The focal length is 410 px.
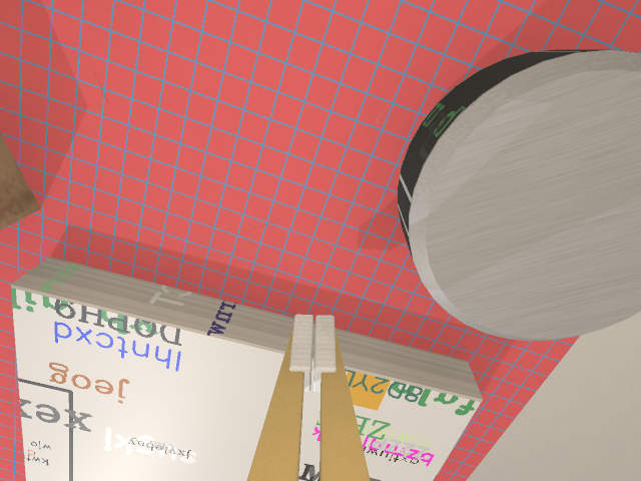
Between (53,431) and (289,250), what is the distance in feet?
0.425

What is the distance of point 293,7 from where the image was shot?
4.78 inches

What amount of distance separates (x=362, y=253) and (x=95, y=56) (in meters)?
0.112

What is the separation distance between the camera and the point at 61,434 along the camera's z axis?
0.174 meters

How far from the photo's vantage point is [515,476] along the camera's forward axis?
158.5cm

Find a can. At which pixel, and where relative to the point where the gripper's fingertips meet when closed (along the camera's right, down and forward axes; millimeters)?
[531,194], offset (57, -40, -28)

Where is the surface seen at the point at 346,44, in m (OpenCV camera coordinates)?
(0.008, -0.060, 0.125)

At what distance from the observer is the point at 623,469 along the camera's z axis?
5.048 ft

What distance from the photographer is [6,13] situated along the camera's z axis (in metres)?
0.126

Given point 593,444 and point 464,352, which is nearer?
point 464,352

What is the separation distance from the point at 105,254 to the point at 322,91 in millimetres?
105

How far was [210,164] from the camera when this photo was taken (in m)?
0.143

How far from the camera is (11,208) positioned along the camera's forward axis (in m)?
0.141

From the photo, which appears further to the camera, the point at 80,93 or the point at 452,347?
the point at 452,347

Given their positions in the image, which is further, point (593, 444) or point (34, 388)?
point (593, 444)

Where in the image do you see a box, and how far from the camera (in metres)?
[203, 385], 0.157 metres

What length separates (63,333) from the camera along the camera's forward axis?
0.150 metres

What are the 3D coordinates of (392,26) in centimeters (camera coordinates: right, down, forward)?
(2.2, -6.4, 12.2)

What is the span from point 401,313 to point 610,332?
4.740 ft
